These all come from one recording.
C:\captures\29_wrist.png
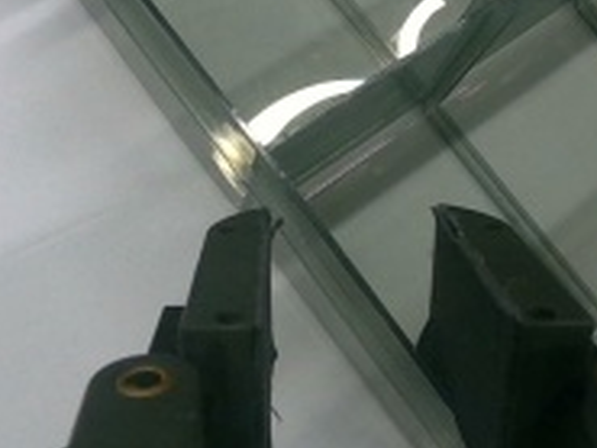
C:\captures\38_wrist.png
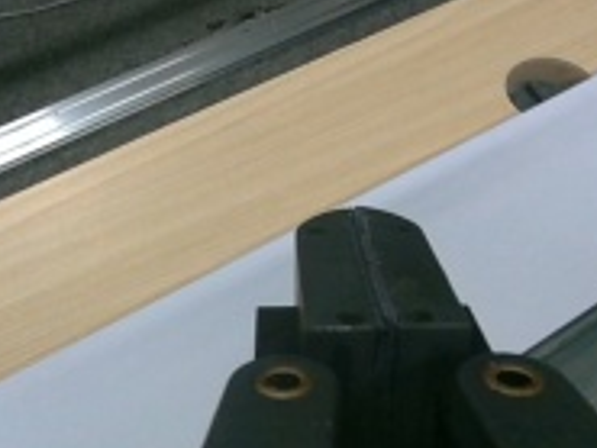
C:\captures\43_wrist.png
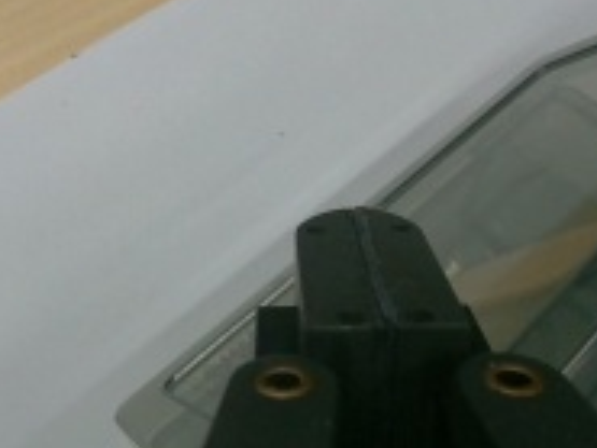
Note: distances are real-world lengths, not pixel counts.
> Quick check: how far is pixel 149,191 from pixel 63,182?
Around 3.6 cm.
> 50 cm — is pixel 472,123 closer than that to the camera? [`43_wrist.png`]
Yes.
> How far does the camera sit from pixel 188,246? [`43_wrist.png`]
Around 27.1 cm.
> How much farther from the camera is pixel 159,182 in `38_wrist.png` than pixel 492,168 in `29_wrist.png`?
19.1 cm.
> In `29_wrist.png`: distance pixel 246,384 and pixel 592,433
Around 3.3 cm.
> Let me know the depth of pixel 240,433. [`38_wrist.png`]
Around 6.5 cm.
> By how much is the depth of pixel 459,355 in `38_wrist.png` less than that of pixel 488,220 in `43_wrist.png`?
18.8 cm.
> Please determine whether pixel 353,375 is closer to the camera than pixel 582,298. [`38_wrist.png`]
Yes.
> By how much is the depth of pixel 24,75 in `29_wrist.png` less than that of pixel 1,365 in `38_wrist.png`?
14.8 cm.
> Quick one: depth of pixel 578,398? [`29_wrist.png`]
Around 7.2 cm.
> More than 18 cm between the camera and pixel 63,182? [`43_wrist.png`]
Yes.
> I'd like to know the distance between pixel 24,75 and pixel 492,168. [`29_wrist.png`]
Around 10.1 cm.
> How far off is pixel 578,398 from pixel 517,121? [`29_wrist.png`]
Around 9.5 cm.
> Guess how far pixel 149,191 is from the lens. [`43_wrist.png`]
Around 28.5 cm.
